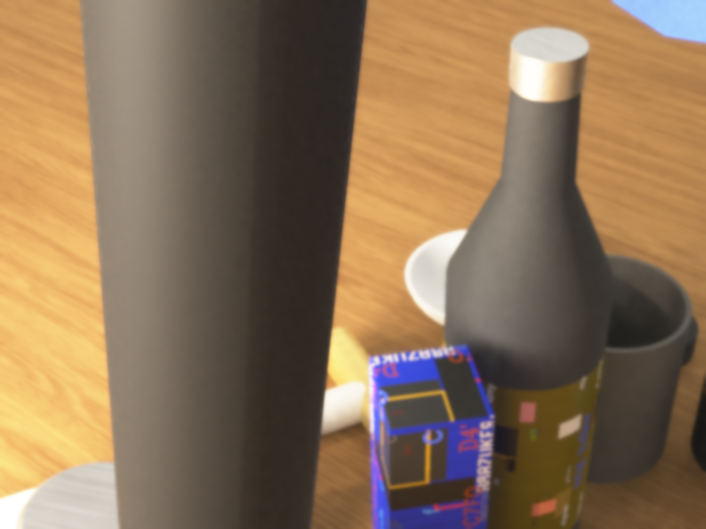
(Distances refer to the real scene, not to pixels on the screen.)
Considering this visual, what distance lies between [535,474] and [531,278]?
113 mm

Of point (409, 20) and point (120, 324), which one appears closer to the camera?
point (120, 324)

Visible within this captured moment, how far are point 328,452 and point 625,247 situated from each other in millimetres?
295

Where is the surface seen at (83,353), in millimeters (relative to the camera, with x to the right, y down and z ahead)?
(-180, 59, 763)

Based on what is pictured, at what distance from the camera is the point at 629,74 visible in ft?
3.458

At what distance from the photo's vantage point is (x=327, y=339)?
0.961 ft

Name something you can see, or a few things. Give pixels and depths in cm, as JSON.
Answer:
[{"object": "bottle", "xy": [536, 294], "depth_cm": 48.4}]

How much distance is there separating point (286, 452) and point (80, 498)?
0.234 m

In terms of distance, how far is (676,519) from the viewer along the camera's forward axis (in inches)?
25.17

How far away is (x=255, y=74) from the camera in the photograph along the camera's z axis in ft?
0.715

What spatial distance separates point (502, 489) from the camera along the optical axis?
1.809ft

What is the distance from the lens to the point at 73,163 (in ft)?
3.130

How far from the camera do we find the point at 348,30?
0.749 ft

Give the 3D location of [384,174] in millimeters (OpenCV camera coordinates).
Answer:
(26, -73, 929)

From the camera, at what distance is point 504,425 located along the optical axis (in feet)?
1.724

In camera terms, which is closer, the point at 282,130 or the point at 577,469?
the point at 282,130

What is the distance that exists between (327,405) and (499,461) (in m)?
0.167

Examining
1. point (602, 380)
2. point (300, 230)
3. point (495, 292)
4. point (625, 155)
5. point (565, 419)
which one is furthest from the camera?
point (625, 155)
